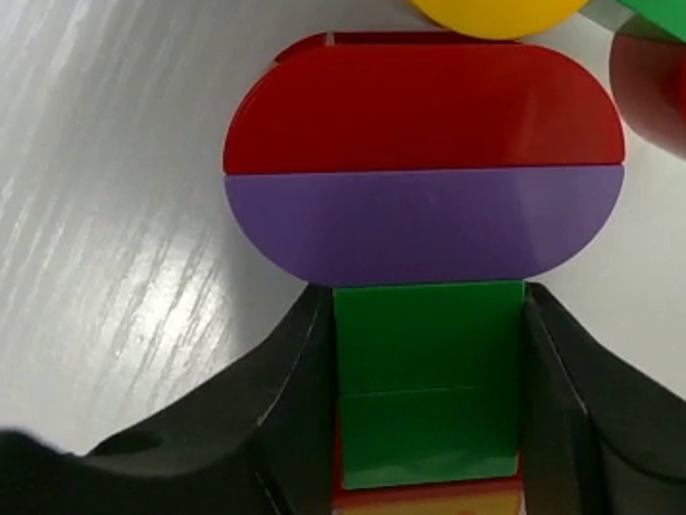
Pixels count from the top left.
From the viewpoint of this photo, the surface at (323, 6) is 13.7 centimeters away.
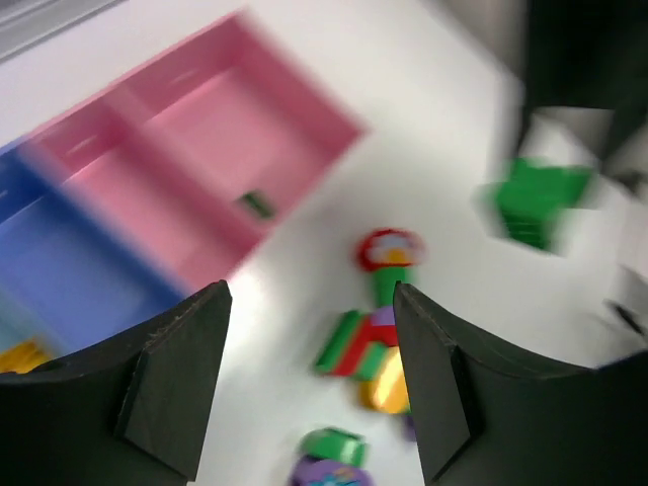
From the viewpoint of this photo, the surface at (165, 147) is 30.6 centimeters away.
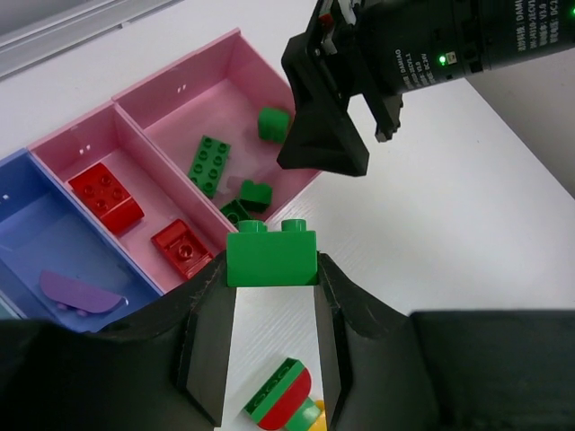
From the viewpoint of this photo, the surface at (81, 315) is 27.8 centimeters away.
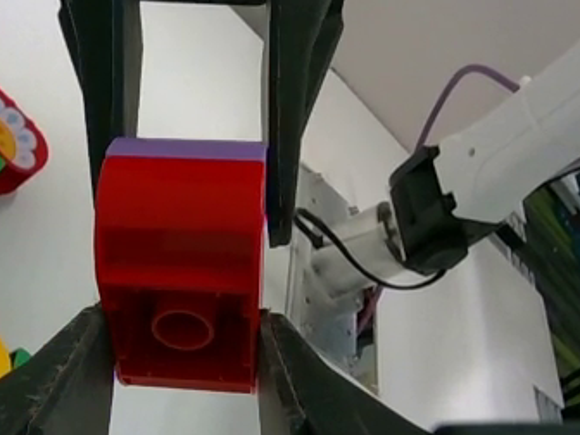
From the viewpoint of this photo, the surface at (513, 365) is 94.0 centimeters away.
